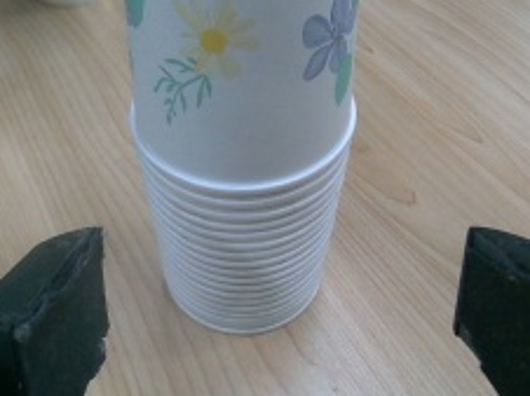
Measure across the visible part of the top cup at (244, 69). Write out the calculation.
Real size ≈ 5.9 cm
Edges: (132, 69), (352, 69)
Apparent size = 352 − 132 = 220 px
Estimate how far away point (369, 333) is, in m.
0.220
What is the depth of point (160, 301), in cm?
23.0
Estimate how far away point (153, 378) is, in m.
0.209
